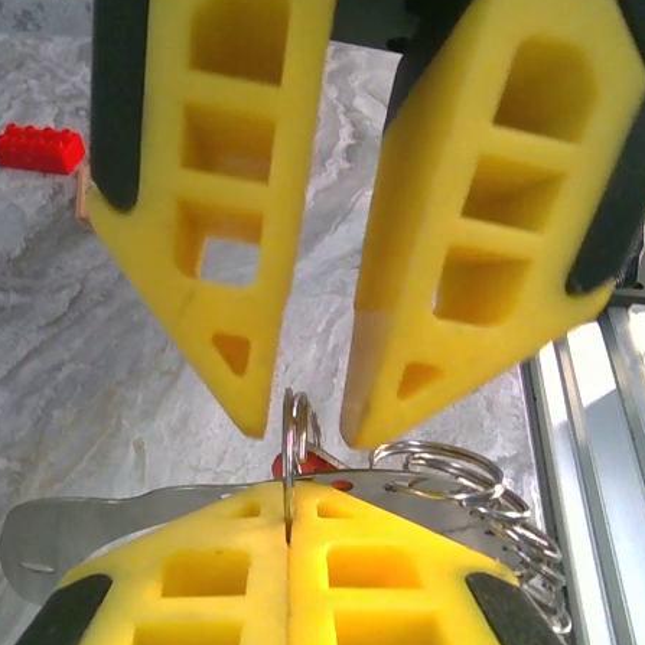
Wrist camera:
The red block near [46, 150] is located 415 millimetres from the end effector's fingertips.
